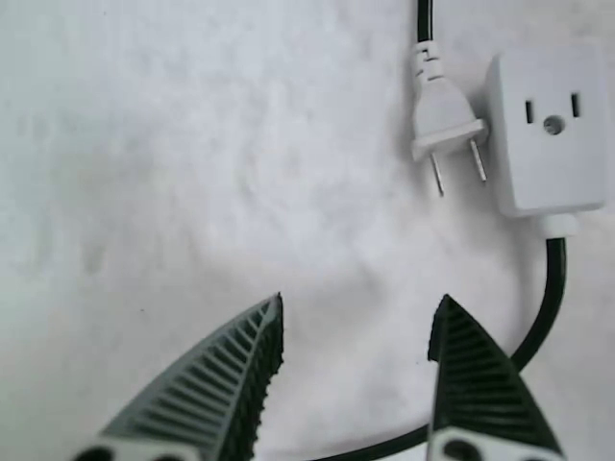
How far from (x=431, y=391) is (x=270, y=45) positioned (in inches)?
4.78

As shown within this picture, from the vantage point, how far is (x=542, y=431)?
0.078m

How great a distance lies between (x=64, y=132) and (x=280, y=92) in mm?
79

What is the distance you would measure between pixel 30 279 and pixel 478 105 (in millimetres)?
164

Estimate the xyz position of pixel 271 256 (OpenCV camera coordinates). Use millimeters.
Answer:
(-9, 11, 144)

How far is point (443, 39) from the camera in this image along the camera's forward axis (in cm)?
13.4

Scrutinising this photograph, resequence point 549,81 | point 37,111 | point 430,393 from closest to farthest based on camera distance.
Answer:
point 549,81 < point 430,393 < point 37,111

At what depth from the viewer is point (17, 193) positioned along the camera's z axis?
0.524 ft

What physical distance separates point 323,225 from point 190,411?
0.073 meters

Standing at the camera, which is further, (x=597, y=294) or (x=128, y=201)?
(x=128, y=201)

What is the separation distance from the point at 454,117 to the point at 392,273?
2.01 inches

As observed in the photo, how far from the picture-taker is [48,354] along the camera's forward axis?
158mm

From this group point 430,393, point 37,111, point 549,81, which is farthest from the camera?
point 37,111

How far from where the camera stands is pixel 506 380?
0.089m

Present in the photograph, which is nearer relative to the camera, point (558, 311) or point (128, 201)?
point (558, 311)

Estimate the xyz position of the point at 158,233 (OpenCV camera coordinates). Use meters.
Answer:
(-0.048, 0.003, 0.151)

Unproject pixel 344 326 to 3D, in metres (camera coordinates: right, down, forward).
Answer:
(0.015, 0.033, 0.140)

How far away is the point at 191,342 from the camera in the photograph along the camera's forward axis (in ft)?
0.487

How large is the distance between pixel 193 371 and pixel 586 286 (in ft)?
0.372

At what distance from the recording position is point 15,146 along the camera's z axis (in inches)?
6.29

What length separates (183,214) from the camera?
149 millimetres

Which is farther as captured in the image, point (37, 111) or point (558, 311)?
point (37, 111)

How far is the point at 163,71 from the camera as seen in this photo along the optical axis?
15.0cm
